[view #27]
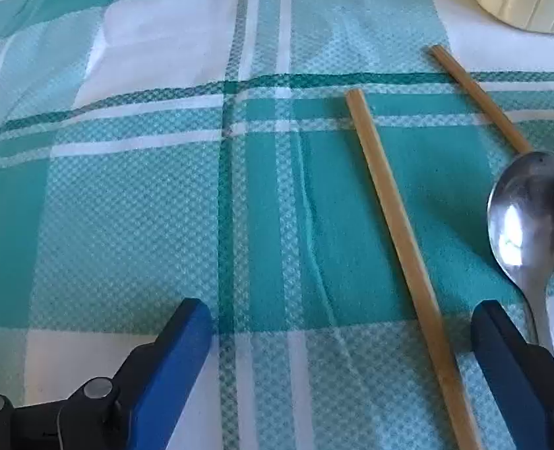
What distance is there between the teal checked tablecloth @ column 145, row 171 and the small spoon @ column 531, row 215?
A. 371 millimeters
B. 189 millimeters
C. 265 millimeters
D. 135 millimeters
D.

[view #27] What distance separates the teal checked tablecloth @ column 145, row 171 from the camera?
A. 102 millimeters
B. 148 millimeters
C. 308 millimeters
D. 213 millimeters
B.

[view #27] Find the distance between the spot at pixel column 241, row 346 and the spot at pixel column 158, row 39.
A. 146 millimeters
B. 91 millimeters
A.

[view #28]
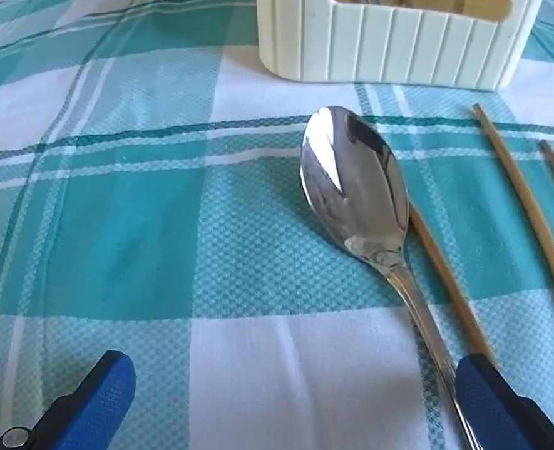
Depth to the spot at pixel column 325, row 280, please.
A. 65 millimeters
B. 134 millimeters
B.

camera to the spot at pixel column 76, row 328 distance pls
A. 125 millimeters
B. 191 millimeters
A.

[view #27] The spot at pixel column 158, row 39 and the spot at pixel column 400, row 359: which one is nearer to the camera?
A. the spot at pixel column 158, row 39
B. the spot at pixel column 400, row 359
B.

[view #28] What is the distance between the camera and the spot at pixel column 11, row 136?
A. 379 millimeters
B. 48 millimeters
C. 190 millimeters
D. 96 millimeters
C.

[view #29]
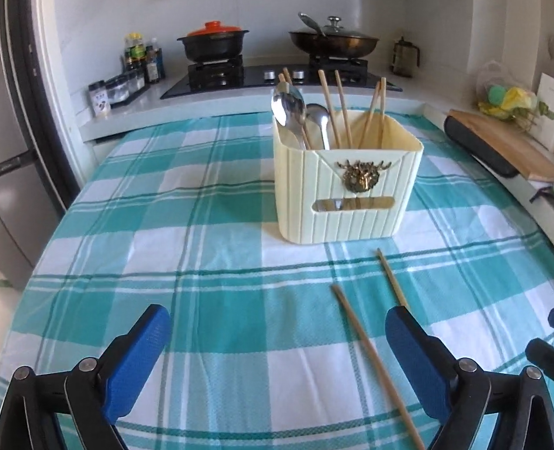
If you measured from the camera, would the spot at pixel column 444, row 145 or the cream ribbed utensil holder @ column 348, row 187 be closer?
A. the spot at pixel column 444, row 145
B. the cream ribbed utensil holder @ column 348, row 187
B.

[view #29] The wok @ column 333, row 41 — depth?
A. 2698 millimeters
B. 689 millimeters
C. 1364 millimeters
B.

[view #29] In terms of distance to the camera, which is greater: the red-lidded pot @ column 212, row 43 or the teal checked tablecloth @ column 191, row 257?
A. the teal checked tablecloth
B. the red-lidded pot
B.

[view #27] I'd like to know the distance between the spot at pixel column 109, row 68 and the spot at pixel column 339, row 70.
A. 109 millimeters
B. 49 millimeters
A.

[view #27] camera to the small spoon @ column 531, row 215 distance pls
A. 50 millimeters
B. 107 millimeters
B.

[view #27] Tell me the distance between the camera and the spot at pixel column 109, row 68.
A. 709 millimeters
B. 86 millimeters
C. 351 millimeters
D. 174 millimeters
D.

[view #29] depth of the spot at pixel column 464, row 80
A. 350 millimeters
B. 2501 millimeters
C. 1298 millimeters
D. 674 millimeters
D.

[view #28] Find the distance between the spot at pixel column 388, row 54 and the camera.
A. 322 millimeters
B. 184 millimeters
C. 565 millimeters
B.

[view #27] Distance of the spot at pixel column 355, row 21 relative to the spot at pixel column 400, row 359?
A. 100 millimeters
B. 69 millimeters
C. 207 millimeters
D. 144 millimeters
D.

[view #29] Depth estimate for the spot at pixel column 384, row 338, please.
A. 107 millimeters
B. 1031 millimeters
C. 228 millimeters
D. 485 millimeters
C.

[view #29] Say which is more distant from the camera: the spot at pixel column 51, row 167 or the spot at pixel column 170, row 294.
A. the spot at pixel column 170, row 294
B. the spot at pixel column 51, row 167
B.

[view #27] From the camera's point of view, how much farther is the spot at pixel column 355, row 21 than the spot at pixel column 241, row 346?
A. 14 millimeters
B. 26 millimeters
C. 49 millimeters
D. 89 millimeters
C.

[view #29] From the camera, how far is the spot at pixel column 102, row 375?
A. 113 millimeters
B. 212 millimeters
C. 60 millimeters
C.

